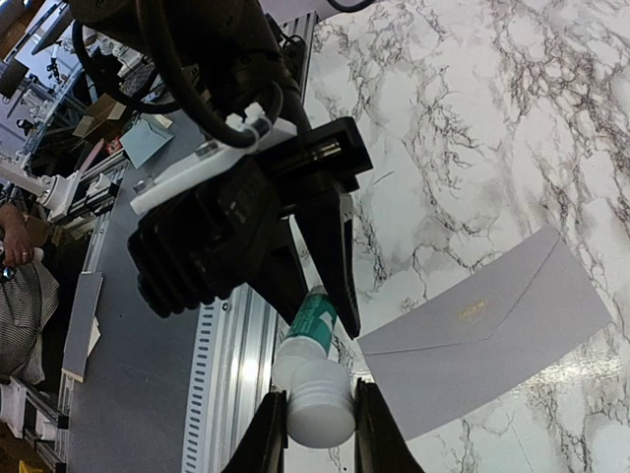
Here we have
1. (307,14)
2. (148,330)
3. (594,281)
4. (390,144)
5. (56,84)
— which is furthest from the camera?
(56,84)

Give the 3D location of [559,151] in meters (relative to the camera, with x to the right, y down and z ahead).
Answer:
(0.266, -0.088, 0.283)

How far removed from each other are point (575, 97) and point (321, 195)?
37.2 cm

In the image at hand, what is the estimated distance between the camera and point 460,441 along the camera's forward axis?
0.766 feet

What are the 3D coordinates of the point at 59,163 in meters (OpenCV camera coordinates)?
(-2.462, -0.709, 2.719)

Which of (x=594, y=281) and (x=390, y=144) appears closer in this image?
(x=594, y=281)

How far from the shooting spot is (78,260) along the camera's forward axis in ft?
2.573

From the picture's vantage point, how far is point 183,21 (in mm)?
111

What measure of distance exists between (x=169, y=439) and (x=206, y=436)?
7.4 centimetres

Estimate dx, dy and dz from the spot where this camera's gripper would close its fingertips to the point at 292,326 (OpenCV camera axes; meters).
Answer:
(-0.007, -0.014, 0.044)

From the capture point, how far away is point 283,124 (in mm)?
138

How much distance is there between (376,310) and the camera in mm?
322

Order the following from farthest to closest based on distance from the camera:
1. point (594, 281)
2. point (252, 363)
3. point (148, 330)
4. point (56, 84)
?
1. point (56, 84)
2. point (148, 330)
3. point (252, 363)
4. point (594, 281)

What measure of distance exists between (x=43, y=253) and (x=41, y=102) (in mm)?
2422

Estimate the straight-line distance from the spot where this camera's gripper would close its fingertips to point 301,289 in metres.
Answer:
0.089

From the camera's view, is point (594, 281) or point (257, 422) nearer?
point (257, 422)

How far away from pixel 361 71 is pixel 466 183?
0.842 ft

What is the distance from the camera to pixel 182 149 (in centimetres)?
63.1

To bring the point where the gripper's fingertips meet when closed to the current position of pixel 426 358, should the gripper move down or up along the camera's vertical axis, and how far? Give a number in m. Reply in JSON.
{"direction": "down", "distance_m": 0.059}

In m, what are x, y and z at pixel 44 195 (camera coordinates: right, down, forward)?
(-0.779, -0.115, 0.799)

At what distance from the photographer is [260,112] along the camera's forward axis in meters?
0.105

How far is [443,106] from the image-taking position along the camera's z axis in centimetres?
37.7

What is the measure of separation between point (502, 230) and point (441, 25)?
0.356m

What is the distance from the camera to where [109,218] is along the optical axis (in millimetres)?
690

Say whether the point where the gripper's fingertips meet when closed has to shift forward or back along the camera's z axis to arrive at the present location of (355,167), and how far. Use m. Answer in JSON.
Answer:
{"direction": "forward", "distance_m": 0.068}

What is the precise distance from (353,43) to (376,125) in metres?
0.208

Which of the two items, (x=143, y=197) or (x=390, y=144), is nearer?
(x=143, y=197)
